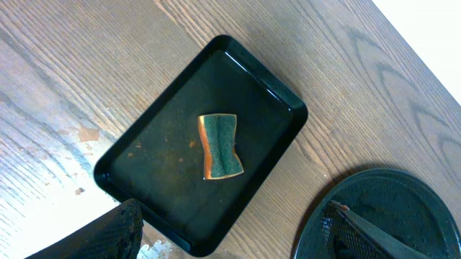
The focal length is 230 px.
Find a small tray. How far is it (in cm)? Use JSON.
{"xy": [166, 165], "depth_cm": 33.7}
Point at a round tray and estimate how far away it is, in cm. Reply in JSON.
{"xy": [389, 201], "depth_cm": 42.6}
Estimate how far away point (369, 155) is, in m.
0.432
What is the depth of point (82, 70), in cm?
32.5
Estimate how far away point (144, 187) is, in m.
0.327
